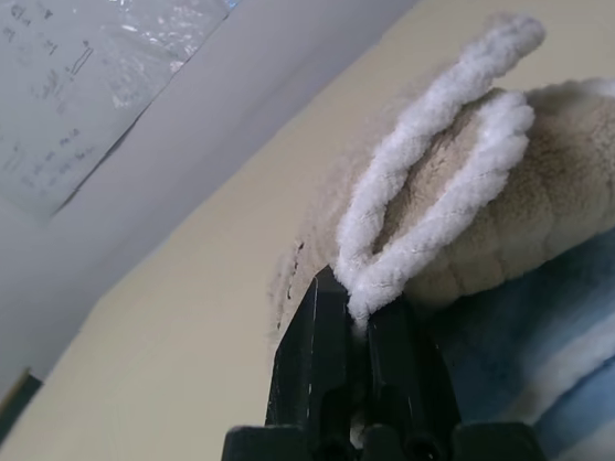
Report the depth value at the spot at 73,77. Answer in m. Approx. 1.042 m.
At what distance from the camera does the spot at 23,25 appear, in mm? Approx. 985 mm.
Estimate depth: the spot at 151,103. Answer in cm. Approx. 109.6 cm.
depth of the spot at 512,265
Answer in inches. Approx. 4.7 in.
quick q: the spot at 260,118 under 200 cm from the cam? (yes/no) Yes.
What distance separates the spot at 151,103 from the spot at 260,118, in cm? Approx. 27.3 cm.
